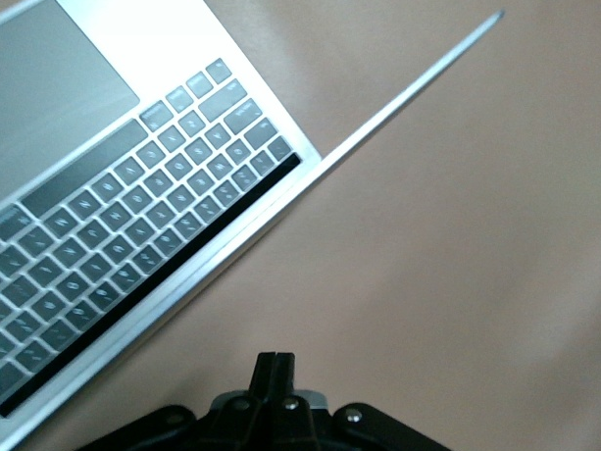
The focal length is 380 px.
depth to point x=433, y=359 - 36.7 centimetres.
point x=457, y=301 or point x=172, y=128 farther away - Point x=457, y=301.
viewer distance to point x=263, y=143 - 30.1 centimetres.
